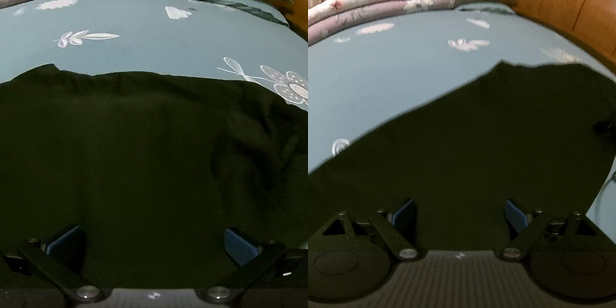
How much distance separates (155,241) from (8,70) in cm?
33.4

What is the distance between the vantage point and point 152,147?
0.588 ft

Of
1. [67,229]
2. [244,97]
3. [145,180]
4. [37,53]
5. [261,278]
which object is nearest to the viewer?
[261,278]

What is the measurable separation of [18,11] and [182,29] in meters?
0.616

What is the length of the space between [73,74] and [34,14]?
500 mm

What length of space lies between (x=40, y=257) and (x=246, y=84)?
0.224m

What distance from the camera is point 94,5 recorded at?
529mm

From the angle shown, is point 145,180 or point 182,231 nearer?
point 182,231

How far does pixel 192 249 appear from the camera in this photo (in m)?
0.126

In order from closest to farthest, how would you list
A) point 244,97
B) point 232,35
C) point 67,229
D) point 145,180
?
point 67,229, point 145,180, point 244,97, point 232,35

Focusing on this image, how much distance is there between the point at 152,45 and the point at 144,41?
0.066 feet

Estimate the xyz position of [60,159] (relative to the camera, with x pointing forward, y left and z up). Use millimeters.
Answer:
(169, 76, -3)

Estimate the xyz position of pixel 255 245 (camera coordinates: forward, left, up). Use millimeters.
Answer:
(93, -50, -43)

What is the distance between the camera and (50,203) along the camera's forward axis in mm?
145

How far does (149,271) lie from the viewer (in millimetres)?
116

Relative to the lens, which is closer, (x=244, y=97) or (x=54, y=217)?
(x=54, y=217)

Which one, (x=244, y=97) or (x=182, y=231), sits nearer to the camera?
(x=182, y=231)

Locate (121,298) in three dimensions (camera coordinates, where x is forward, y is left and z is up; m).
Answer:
(0.052, 0.009, -0.040)

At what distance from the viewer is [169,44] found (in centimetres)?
35.2

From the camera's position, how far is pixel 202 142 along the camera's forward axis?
0.183 meters

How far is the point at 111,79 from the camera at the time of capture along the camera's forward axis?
223 millimetres

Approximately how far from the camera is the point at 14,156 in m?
0.168

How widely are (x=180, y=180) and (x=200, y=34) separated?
1.217 ft
